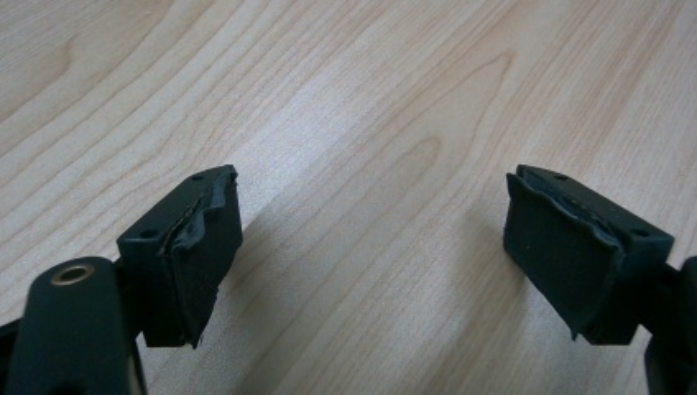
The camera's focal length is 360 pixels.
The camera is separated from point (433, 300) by 9 cm.
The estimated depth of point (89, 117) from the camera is 12 cm.
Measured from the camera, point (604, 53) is 13 cm away.
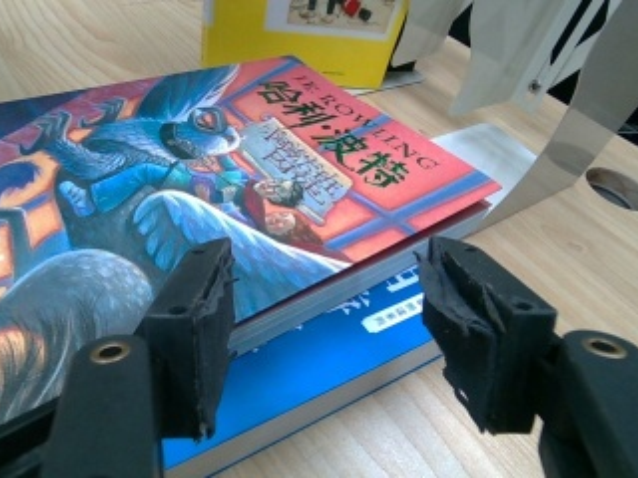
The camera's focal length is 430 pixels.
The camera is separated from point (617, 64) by 21 cm.
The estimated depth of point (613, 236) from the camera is 30 cm.
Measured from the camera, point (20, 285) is 14 cm away.
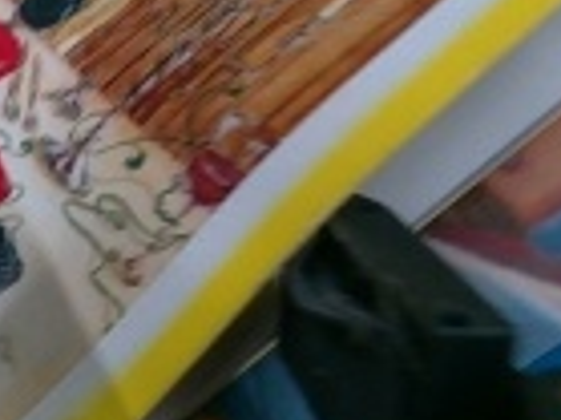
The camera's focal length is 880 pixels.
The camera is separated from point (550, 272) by 14 cm.
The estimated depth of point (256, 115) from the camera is 12 cm.
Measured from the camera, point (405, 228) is 9 cm away.
